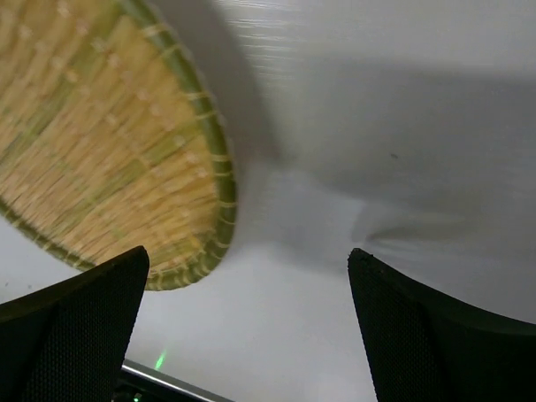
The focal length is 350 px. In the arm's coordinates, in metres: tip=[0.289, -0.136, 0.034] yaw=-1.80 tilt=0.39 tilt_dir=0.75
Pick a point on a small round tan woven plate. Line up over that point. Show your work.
Small round tan woven plate: at (98, 150)
Spot straight below the gripper: (265, 221)
Gap right in the image: about -0.079 m
Gap up in the image: about 0.030 m
Image right, in the arm's axes = (cos(yaw), sin(yaw)) = (cos(-1.80), sin(-1.80)) = (-0.227, -0.974)
Image up, in the arm's axes = (-sin(yaw), cos(yaw)) = (0.974, -0.227)
Move = gap right * image right + gap up * image up = -0.079 * (-0.227, -0.974) + 0.030 * (0.974, -0.227) = (0.047, 0.070) m
Target = tip + move = (0.289, -0.136) + (0.047, 0.070) = (0.336, -0.066) m
Distance to move = sqrt(0.047^2 + 0.070^2) = 0.084 m
Lined up before the move (within 0.02 m)? 0.084 >= 0.02, so no
